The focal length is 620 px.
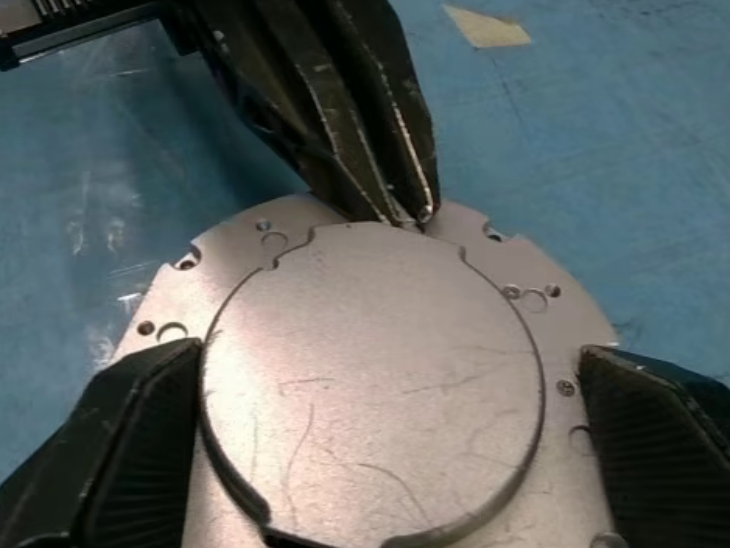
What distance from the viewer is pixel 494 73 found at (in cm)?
22.4

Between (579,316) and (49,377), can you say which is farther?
(49,377)

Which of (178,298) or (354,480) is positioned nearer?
(354,480)

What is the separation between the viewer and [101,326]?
149mm

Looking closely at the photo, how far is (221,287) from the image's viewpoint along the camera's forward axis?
11.0cm

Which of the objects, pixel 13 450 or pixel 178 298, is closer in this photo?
pixel 178 298

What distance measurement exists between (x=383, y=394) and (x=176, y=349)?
3.2 centimetres

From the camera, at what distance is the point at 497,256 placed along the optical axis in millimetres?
120

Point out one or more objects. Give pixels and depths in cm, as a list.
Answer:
- lid (363,391): 9.3 cm
- motor housing (537,298): 11.5 cm

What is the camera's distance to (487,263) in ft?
0.388

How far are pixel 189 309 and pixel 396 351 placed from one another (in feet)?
0.123

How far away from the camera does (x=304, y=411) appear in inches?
3.57

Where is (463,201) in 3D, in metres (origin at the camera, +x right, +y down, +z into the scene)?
(0.029, -0.021, 0.186)

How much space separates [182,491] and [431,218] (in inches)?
2.67

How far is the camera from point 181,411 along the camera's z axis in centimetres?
8.7

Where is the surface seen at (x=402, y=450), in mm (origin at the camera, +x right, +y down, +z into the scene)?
(5, 25, 88)

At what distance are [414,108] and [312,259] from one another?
38mm

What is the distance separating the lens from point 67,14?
12.9 centimetres
